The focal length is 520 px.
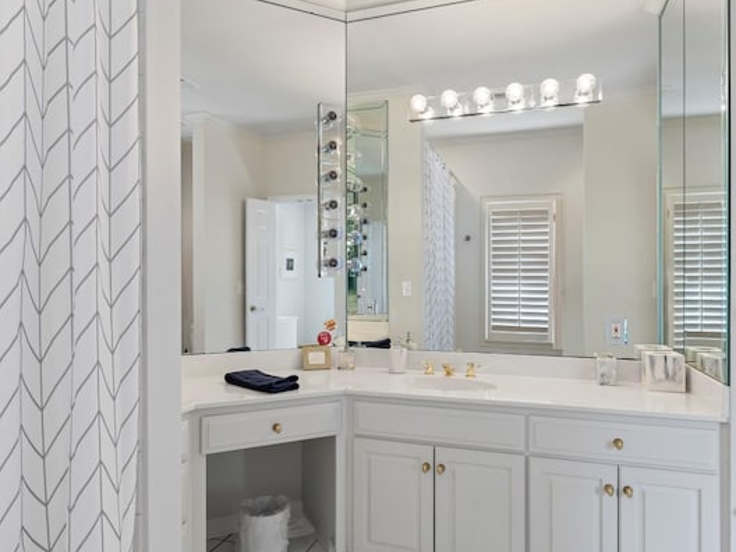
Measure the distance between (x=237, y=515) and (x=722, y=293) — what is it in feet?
7.67

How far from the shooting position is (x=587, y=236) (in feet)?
8.11

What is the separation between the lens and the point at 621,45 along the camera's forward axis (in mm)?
2433

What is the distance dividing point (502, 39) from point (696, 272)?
4.77 feet

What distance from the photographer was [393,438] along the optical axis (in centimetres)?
218

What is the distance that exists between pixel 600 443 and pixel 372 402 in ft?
2.96

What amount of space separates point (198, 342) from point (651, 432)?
2008mm

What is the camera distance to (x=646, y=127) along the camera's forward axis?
238cm

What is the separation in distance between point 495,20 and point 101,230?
249 cm

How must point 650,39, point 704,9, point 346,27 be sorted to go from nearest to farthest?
point 704,9
point 650,39
point 346,27

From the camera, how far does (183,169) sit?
8.04 ft

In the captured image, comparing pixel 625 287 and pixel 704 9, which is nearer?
pixel 704 9

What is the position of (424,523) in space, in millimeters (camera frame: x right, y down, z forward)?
(234, 1024, 2128)

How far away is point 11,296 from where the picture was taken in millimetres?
502

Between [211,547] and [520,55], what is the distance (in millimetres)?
2874

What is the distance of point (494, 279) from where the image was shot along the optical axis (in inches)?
103

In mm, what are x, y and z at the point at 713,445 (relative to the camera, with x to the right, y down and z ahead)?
(1168, 573, 1725)

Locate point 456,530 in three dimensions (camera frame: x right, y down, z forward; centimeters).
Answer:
(36, 103, 207)

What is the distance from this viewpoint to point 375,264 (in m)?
2.84

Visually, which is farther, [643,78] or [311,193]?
[311,193]

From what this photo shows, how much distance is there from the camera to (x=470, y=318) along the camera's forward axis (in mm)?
2638

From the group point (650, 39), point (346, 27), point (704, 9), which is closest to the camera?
point (704, 9)

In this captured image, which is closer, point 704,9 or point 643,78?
point 704,9
